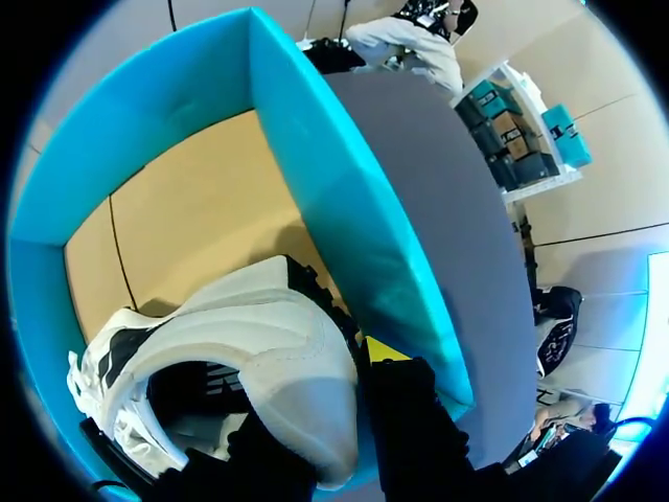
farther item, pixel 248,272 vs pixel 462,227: pixel 462,227
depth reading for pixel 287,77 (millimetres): 86
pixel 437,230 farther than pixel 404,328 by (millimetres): 144
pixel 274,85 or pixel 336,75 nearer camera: pixel 274,85
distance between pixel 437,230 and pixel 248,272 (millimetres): 219
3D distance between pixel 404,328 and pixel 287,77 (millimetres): 150
